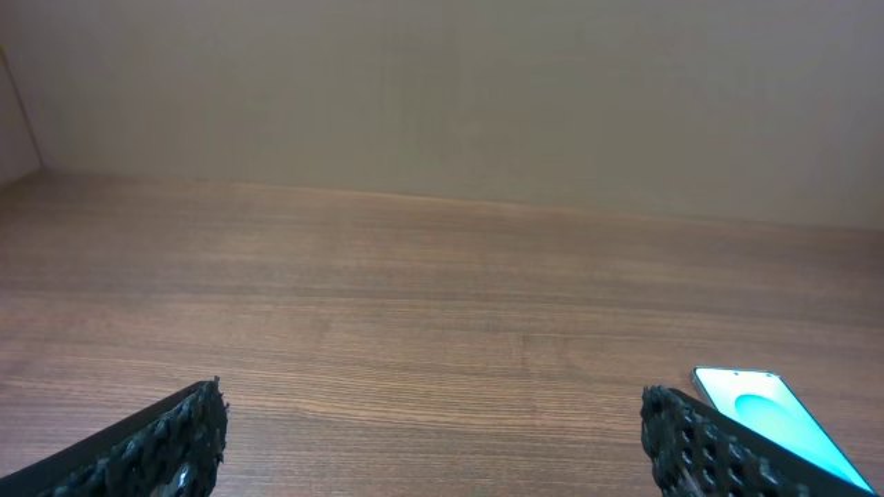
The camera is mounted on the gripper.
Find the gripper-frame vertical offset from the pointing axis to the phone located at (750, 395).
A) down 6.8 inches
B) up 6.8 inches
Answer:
A) down 6.8 inches
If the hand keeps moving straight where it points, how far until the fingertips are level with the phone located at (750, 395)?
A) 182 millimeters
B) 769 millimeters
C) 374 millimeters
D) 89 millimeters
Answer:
A) 182 millimeters
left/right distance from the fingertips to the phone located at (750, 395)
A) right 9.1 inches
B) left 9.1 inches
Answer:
A) right 9.1 inches
